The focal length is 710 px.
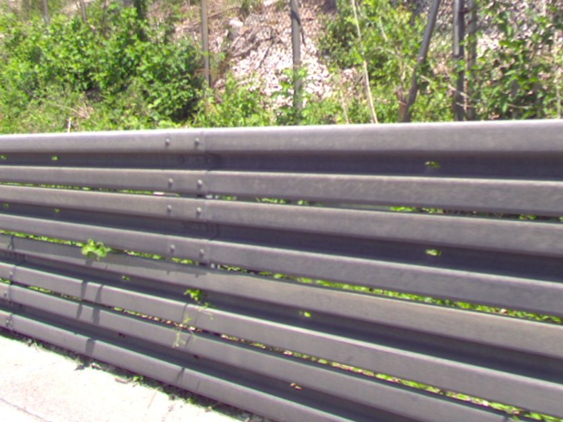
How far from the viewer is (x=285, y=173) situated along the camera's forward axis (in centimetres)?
299

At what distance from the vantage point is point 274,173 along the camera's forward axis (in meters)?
3.04

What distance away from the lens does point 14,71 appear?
12.9m

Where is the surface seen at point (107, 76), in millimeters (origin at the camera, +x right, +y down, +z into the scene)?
(-2608, -1960, 10568)

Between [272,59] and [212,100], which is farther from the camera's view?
[272,59]

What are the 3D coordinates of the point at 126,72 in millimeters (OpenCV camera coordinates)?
(-2284, -1985, 10379)

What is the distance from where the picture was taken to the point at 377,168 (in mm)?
2691

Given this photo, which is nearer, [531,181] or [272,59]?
[531,181]

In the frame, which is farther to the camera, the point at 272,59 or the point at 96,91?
the point at 96,91

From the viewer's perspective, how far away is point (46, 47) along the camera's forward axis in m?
13.2

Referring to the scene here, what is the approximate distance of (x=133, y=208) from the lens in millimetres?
6811

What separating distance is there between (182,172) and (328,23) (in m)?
6.80

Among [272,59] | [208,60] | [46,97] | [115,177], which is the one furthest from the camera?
[46,97]

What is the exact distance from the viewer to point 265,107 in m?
7.21

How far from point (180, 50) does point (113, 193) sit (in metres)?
5.09

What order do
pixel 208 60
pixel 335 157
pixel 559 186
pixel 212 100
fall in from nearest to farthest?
1. pixel 559 186
2. pixel 335 157
3. pixel 212 100
4. pixel 208 60

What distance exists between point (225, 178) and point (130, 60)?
764 cm

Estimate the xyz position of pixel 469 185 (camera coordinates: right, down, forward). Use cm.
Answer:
(65, -9, 245)

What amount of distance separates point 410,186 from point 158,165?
143cm

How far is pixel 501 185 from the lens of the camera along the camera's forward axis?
7.68ft

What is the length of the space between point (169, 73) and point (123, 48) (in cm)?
133

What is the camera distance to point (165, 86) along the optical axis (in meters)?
9.23

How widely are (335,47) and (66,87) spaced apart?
4.35m
